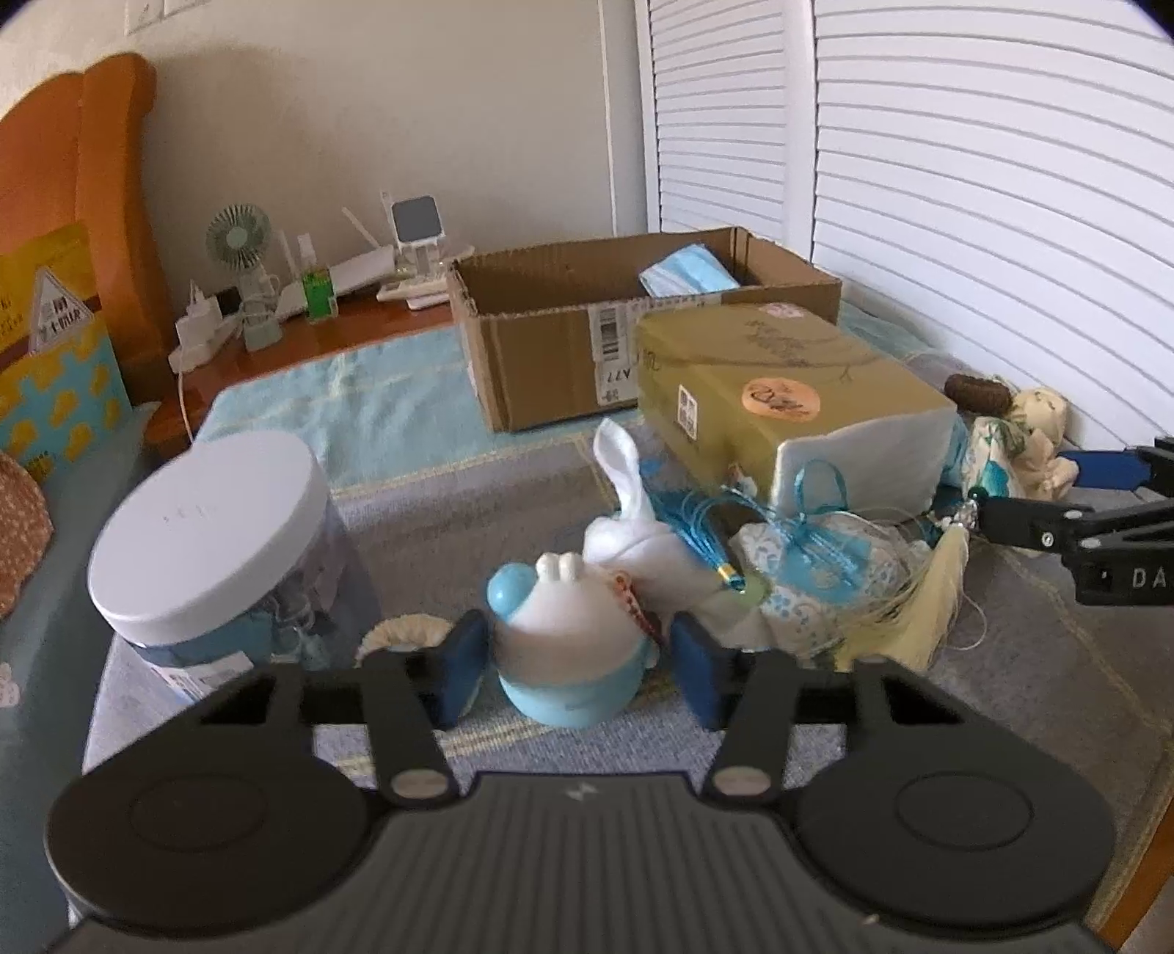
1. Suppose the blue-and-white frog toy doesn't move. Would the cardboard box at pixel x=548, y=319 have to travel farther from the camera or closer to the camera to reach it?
closer
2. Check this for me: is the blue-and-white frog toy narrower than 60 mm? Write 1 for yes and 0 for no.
1
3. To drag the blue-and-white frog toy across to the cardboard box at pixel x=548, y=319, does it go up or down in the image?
up
